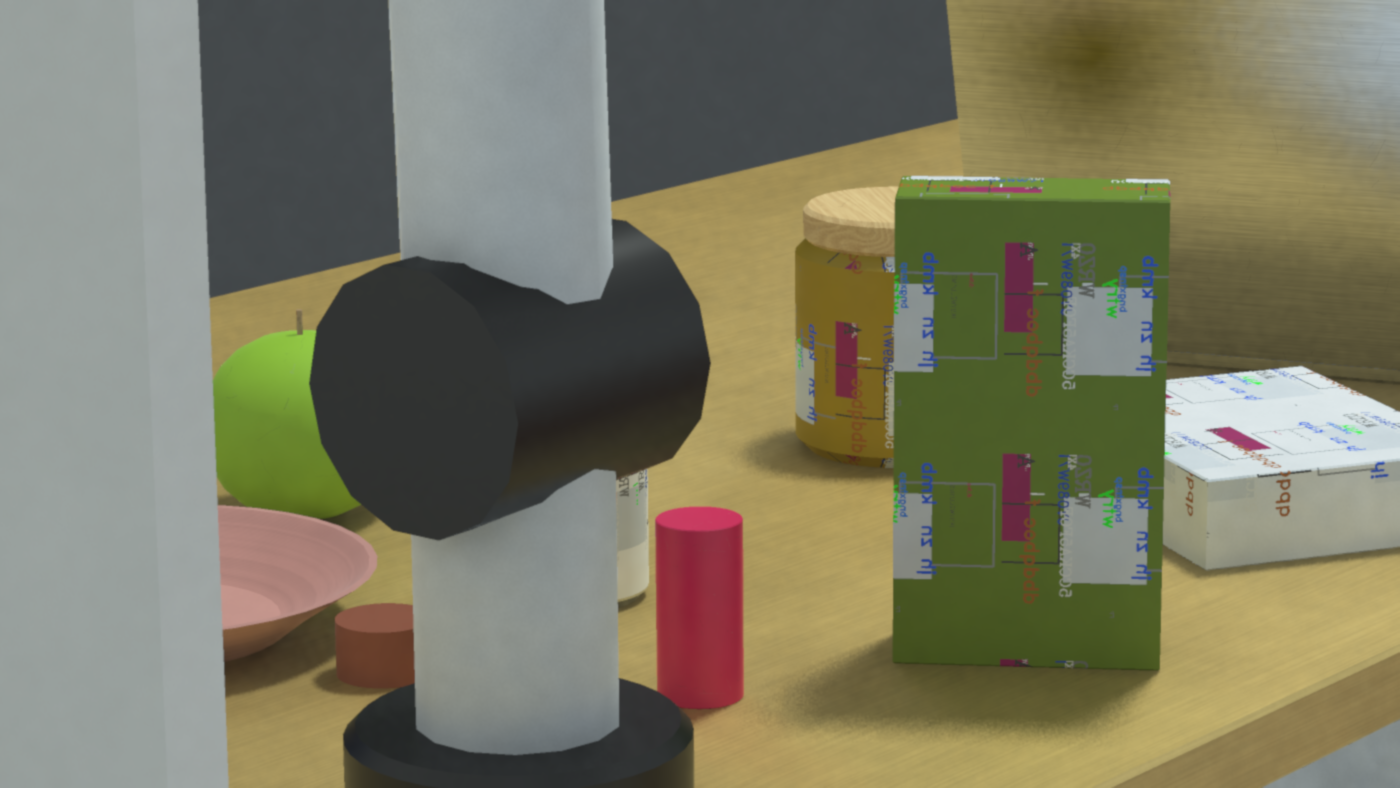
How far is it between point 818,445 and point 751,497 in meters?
0.063

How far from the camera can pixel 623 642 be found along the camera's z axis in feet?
4.801

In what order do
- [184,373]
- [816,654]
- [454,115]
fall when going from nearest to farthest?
[184,373] → [454,115] → [816,654]

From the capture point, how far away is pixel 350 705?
1.396 m

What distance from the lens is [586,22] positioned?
3.943ft

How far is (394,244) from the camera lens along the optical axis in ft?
13.172

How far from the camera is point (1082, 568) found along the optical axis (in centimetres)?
141.9

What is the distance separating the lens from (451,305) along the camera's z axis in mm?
1191

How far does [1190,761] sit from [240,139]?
2.691 meters

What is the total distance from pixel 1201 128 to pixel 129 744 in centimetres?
92.0

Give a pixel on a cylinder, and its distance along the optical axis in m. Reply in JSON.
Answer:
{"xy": [700, 606], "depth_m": 1.380}

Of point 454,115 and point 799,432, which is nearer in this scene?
point 454,115

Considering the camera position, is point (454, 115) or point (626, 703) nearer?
point (454, 115)

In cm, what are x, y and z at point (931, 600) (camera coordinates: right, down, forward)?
(8.4, 7.5, 142.9)

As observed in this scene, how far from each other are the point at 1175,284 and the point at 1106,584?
44.3cm

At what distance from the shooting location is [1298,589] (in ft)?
4.989

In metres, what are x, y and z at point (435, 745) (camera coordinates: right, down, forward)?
(-0.084, 0.111, 1.250)

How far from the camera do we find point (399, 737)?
4.127 feet
